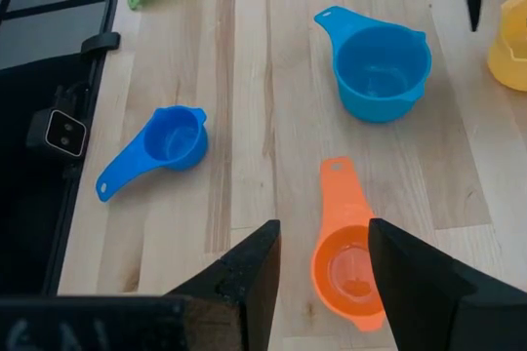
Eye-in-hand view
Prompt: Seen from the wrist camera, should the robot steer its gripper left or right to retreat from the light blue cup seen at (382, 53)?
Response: left

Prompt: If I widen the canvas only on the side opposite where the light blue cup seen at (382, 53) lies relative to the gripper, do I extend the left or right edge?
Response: left

